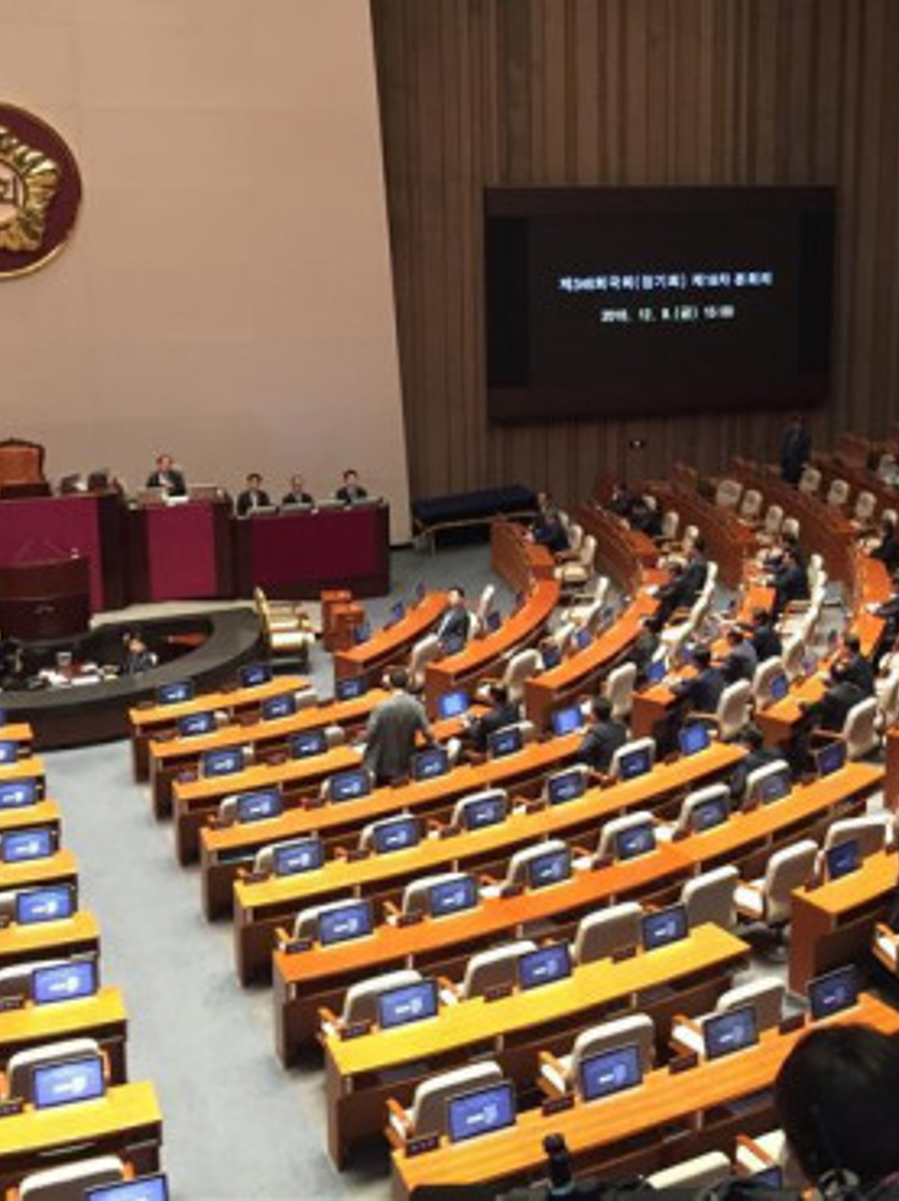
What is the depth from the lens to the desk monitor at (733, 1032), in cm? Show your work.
Edge pixels: (701, 1038), (757, 1027)
Real size across the view ≈ 22.0 cm
Apparent size = sqrt((757 - 701)^2 + (1038 - 1027)^2) = 57 px
Focal length ≈ 1710 px
Depth = focal length * real size / apparent size = 1710 * 22.0 / 57 = 660.0 cm
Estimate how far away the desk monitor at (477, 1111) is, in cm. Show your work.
Edge pixels: (445, 1122), (516, 1101)
Real size across the view ≈ 26.5 cm
Apparent size = sqrt((516 - 445)^2 + (1122 - 1101)^2) = 74 px
Depth = focal length * real size / apparent size = 1710 * 26.5 / 74 = 612.4 cm
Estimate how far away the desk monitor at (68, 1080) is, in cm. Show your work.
Edge pixels: (31, 1088), (106, 1073)
Real size across the view ≈ 28.8 cm
Apparent size = sqrt((106 - 31)^2 + (1088 - 1073)^2) = 76 px
Depth = focal length * real size / apparent size = 1710 * 28.8 / 76 = 648.0 cm
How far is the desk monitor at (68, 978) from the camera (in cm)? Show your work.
Edge pixels: (30, 987), (98, 975)
Real size across the view ≈ 29.4 cm
Apparent size = sqrt((98 - 30)^2 + (987 - 975)^2) = 69 px
Depth = focal length * real size / apparent size = 1710 * 29.4 / 69 = 728.6 cm
